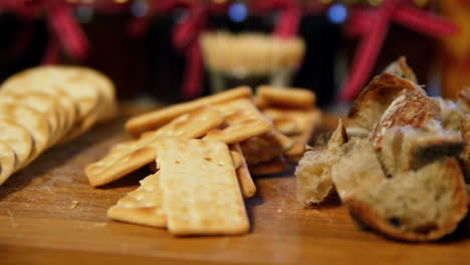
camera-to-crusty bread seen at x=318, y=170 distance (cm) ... 36.7
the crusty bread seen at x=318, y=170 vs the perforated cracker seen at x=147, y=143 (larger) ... perforated cracker
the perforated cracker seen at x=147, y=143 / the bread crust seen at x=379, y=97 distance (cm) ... 12.4
